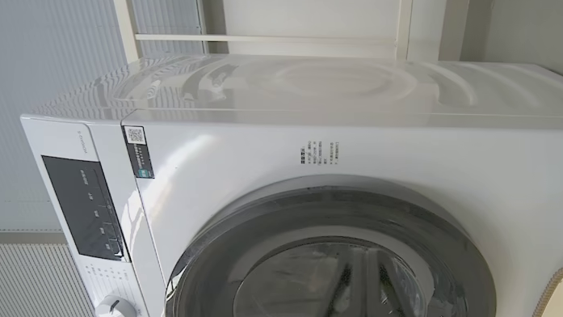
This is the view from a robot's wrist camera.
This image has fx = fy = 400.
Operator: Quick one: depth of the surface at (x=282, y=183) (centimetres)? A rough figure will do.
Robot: 46 centimetres
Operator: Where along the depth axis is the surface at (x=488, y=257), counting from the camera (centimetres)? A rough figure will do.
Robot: 49 centimetres
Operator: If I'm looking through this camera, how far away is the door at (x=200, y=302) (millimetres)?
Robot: 523 millimetres
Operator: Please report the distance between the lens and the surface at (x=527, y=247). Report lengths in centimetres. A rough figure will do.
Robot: 48 centimetres
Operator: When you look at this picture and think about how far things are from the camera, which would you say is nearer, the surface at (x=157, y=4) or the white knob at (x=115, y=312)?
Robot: the white knob at (x=115, y=312)
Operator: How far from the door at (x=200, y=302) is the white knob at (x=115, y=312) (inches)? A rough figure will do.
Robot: 5 inches
